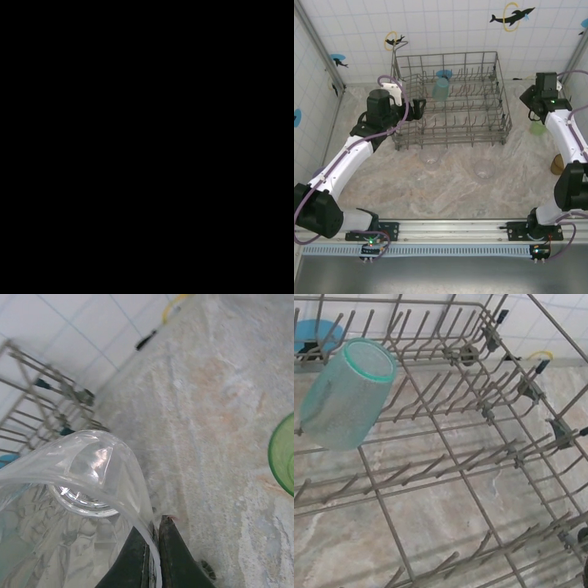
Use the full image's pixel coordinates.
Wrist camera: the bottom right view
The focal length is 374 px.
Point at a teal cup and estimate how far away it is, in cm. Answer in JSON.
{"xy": [348, 394], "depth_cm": 33.6}
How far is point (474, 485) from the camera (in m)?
0.476
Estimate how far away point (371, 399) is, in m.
0.344
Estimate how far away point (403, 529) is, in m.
0.407
